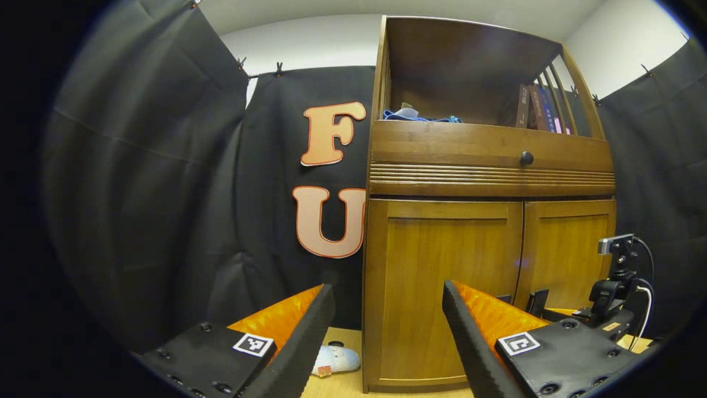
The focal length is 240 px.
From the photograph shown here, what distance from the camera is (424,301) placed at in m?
0.351

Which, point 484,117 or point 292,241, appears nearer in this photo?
point 484,117

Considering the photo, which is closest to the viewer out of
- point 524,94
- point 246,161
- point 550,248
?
point 550,248

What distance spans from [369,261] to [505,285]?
25.0 cm

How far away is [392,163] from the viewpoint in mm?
379

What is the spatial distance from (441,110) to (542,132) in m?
0.497

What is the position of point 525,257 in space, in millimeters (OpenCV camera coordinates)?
(299, 130, 320)

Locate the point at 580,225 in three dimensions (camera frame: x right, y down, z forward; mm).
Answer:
(430, 73, 287)

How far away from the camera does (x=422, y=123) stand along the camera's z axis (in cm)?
38.1

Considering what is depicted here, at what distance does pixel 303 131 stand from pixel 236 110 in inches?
15.11

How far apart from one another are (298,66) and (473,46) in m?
1.050

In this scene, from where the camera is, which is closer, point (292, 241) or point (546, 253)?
point (546, 253)

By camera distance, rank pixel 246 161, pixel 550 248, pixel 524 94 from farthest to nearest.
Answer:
pixel 246 161 > pixel 524 94 > pixel 550 248

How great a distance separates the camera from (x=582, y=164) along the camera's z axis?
29.6cm

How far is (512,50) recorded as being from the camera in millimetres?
480

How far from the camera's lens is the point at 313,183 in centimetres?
91.5

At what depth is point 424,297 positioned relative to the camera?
1.153 ft

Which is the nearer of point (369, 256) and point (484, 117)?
point (369, 256)

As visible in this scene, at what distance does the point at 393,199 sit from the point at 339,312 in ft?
2.448

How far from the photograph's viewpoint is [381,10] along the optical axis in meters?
1.509

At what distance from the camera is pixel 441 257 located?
0.351m

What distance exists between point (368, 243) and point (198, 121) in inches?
32.91

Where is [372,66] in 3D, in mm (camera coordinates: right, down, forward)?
(74, -775, 1023)
